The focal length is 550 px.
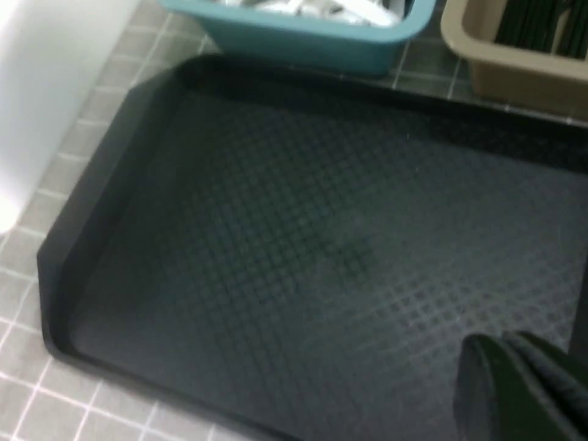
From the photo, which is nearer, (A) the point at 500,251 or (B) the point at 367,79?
(A) the point at 500,251

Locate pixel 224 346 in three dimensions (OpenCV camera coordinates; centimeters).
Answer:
(-5.3, 9.5, 41.9)

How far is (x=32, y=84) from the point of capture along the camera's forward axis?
45.9 centimetres

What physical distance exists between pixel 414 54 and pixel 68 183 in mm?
334

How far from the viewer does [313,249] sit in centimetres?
44.0

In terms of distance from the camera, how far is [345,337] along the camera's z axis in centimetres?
40.8

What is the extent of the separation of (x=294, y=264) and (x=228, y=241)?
59mm

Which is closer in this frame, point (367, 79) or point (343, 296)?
point (343, 296)

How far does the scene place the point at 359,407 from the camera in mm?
387

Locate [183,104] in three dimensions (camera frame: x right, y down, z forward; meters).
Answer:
(-0.103, -0.108, 0.520)

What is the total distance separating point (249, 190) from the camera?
0.47 metres

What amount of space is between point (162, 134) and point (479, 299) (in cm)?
30.7

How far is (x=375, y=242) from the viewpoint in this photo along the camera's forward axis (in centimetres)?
43.5

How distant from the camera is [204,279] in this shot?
1.456 ft

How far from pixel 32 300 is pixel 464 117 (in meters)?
0.39

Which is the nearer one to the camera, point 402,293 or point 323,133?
point 402,293

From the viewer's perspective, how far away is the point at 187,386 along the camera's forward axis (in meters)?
0.41

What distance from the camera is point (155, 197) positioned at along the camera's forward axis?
1.582 ft

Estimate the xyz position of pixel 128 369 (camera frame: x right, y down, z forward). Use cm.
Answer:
(-12.6, 11.4, 42.3)

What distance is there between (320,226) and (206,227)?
9.5cm

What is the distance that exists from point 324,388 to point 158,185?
0.738ft
